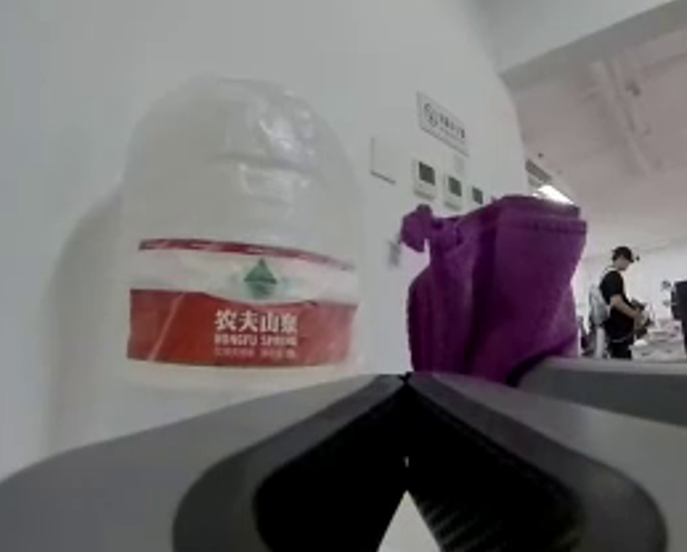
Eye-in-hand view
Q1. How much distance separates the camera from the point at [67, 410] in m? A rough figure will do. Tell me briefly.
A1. About 0.42m.

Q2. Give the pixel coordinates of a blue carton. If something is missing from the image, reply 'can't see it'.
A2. can't see it

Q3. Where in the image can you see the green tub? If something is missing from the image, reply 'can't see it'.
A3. can't see it

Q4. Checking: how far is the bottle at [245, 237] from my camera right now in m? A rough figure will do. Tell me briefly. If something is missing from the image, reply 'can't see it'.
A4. Maybe 0.33m.

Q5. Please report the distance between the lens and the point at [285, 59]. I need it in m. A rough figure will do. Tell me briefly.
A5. About 0.68m from the camera.

